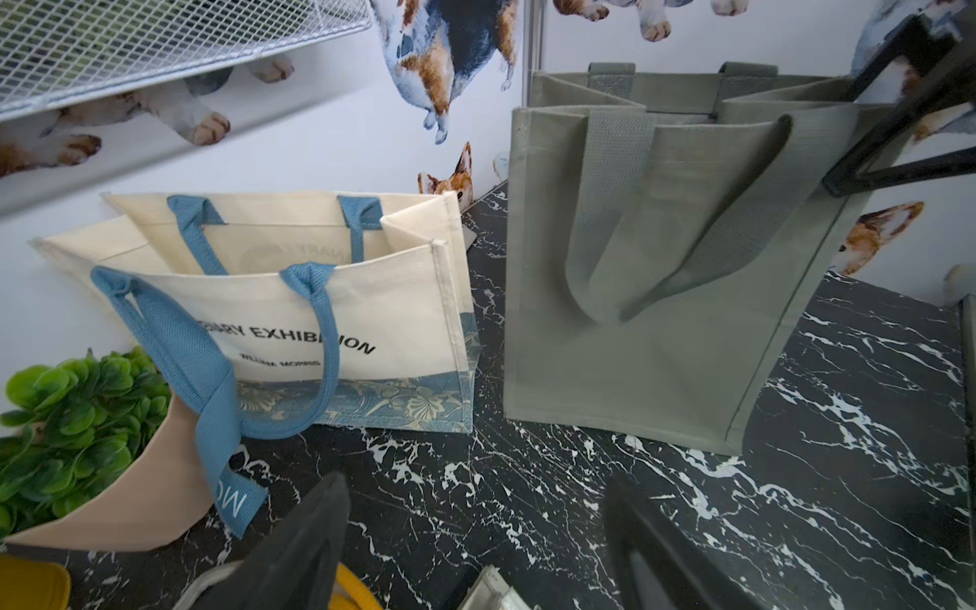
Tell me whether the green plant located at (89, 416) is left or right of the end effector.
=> The answer is left.
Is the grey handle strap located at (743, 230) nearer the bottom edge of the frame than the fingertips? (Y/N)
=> N.
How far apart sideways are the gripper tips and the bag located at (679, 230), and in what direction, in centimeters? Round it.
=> Should be 15 cm to the right.
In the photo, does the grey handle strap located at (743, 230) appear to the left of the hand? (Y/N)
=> N
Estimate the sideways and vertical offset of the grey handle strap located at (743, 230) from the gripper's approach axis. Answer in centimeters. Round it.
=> Move 18 cm to the right and 2 cm up.
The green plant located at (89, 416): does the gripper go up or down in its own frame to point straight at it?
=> In the gripper frame, pointing straight at the green plant located at (89, 416) requires the gripper to move down.
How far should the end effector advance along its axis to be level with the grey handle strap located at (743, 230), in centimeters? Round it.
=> Around 16 cm to go.
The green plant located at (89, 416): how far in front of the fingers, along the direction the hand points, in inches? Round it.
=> Approximately 5 in.
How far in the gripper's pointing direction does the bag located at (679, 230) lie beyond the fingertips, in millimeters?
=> Around 178 mm forward.
